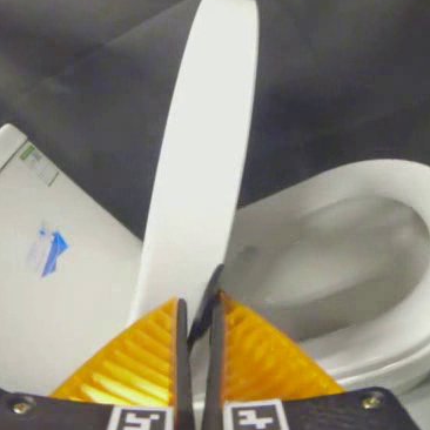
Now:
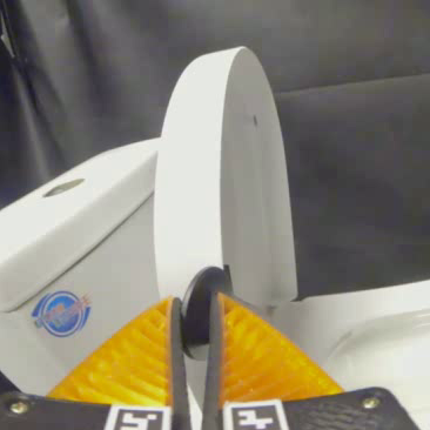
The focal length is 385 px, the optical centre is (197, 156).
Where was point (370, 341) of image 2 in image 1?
[276, 253]
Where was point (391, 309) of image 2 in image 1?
[278, 218]
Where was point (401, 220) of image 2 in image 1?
[292, 121]
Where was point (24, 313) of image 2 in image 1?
out of view
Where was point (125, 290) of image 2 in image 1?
out of view
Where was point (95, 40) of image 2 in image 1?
out of view
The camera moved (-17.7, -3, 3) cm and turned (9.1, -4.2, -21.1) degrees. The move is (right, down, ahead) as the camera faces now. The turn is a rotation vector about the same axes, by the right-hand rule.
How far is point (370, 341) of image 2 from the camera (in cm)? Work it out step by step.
Match in image 1: (276, 253)
Lens distortion: too large to triangulate
Depth by eye ≈ 44.7 cm
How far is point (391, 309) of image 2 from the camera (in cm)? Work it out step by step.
Match in image 1: (278, 218)
Lens distortion: too large to triangulate
Depth by eye ≈ 43.8 cm
